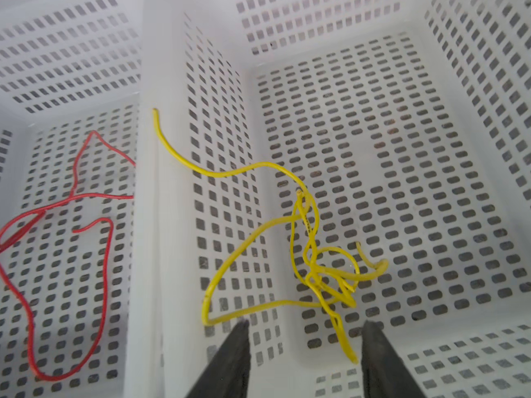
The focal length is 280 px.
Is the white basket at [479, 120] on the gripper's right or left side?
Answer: Right.
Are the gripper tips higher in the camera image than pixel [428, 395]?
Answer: Yes.
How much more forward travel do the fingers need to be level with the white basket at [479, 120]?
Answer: Something like 0.168 metres.
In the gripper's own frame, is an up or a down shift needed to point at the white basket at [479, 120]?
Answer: Move the gripper up.
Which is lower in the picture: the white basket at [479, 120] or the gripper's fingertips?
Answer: The gripper's fingertips are lower in the picture.
